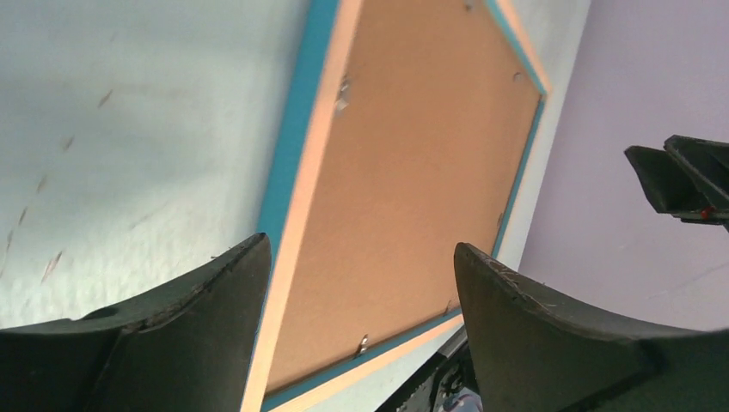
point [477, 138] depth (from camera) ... 38.1 cm
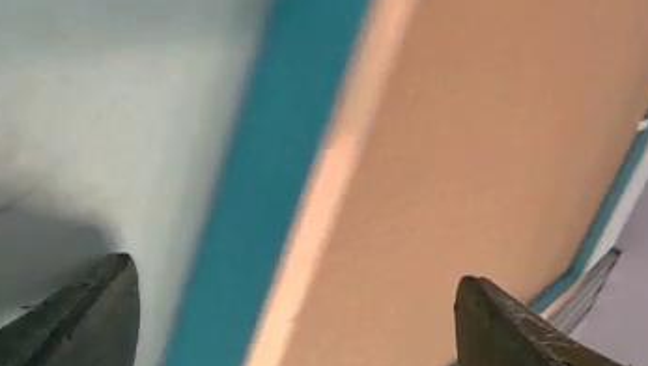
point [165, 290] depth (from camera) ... 16.6 cm
